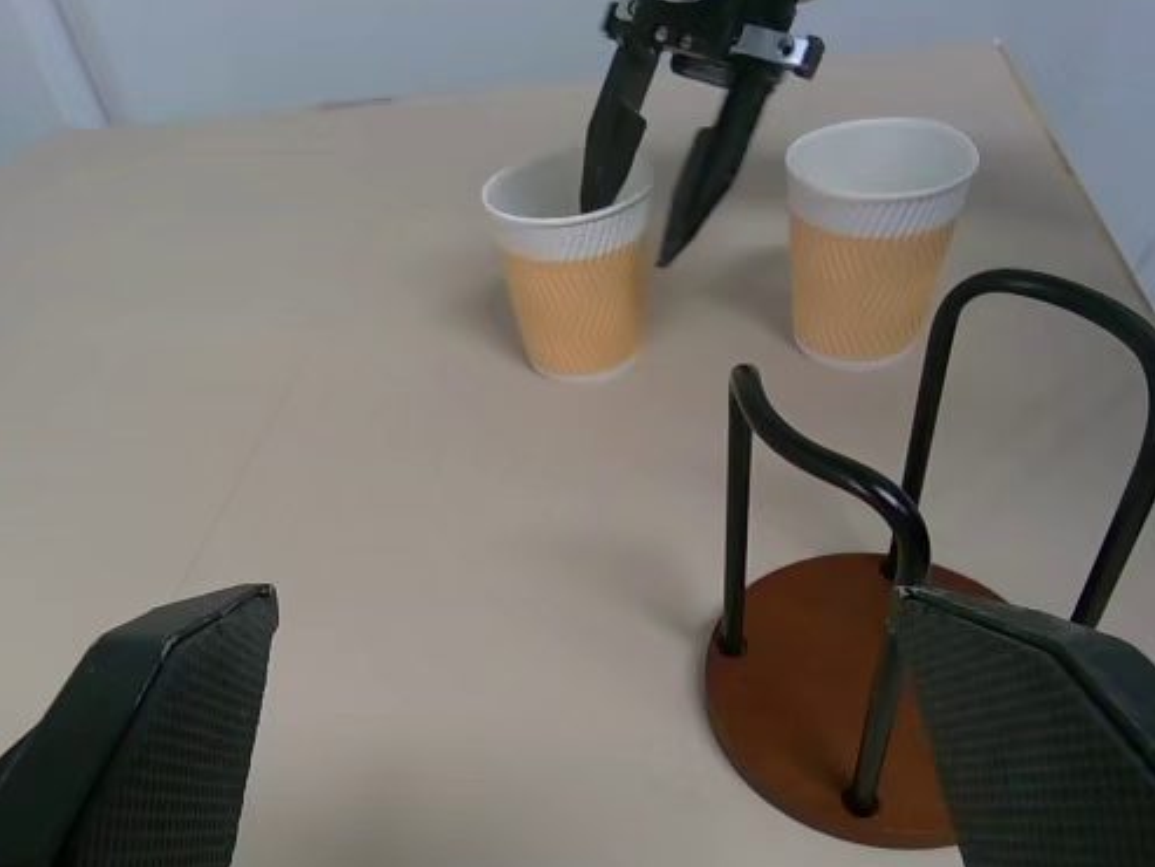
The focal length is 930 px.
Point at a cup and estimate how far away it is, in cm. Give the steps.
Location: (856, 249)
Edge pixels: (880, 120), (890, 359)
Size in the image = sqrt((890 - 880)**2 + (359 - 120)**2) = 239 px
Physical size ~ 9.8 cm
Distance from the camera = focal length * physical size / size in the image = 930 * 9.8 / 239 = 38.1 cm
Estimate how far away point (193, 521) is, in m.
0.400
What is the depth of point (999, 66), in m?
0.578
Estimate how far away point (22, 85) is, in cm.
90.9
